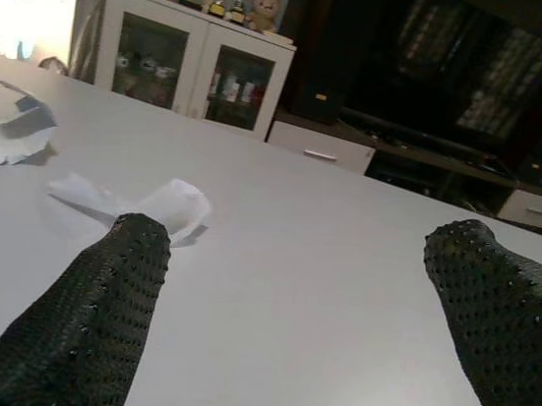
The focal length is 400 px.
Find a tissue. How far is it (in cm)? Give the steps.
Location: (154, 203)
Edge pixels: (56, 179), (205, 218)
Span in pixels = √((205 − 56)² + (218 − 179)²) = 154 px
Real span ≈ 15.6 cm
Depth = focal length × real span ÷ span in pixels = 400 × 15.6 ÷ 154 = 40.5 cm
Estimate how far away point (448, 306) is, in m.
0.088
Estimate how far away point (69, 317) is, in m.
0.061
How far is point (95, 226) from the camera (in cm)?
37.3
